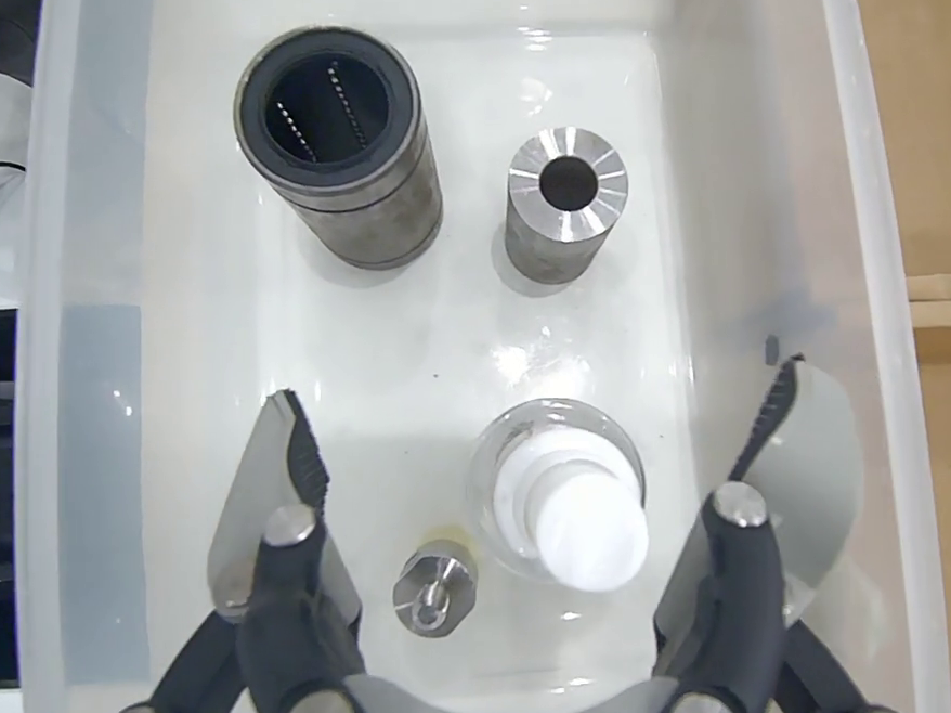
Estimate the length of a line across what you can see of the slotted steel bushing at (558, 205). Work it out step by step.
Physical span ~ 3.6 cm
Endpoints: (507, 203), (623, 208)
Span in the image = sqrt((623 - 507)**2 + (208 - 203)**2) = 116 px
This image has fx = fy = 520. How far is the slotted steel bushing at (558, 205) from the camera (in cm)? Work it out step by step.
Depth = focal length * physical span / span in the image = 520 * 3.6 / 116 = 16.1 cm
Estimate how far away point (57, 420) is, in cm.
10.3
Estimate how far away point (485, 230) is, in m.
0.211
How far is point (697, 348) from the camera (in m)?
0.210
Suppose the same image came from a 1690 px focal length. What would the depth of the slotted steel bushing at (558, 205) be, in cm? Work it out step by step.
Depth = focal length * physical span / span in the image = 1690 * 3.6 / 116 = 52.4 cm
